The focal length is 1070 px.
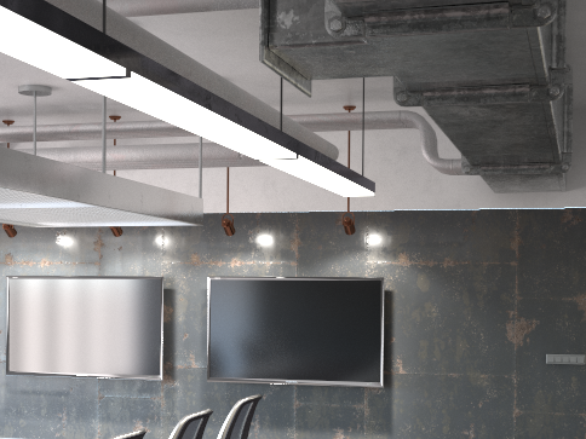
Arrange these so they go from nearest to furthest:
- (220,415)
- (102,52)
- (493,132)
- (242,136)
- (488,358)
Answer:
(102,52) → (242,136) → (493,132) → (488,358) → (220,415)

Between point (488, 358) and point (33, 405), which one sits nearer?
point (488, 358)

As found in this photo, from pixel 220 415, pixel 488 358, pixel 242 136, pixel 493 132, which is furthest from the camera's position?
pixel 220 415

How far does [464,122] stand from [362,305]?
3.99 m

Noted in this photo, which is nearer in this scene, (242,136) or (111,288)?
(242,136)

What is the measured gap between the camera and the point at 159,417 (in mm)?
9868

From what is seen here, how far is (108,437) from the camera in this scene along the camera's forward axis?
393 inches

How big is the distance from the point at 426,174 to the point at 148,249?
2669 millimetres

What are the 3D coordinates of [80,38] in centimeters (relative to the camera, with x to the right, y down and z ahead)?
(-58, -49, 298)

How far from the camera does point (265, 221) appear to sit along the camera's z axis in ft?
31.9

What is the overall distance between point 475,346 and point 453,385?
1.26 feet

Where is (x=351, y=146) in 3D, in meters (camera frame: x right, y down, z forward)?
(0.52, -0.63, 9.57)

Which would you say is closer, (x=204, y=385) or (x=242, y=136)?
(x=242, y=136)

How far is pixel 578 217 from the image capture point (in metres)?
9.03

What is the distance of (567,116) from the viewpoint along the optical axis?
282 inches

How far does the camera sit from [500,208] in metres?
9.20

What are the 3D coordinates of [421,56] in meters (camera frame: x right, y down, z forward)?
(0.47, -0.60, 4.03)

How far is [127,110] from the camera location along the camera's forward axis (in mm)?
9215

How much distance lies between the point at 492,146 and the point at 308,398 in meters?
3.85

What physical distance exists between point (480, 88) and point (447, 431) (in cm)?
518

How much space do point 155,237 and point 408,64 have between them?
20.1ft

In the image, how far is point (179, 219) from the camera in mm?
7357

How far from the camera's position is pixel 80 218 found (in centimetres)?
745
